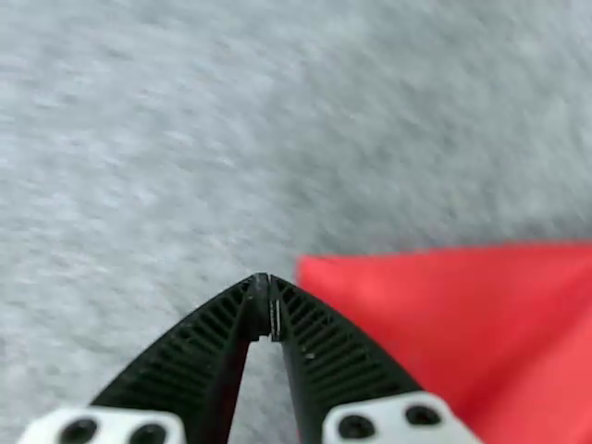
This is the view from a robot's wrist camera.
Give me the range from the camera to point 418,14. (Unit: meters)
0.144 m

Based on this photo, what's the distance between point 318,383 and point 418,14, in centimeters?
12.5 cm

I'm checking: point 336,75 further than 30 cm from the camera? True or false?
False

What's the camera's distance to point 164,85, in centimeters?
14.1 cm

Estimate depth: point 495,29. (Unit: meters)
0.147 m

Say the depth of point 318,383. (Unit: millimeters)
85 mm

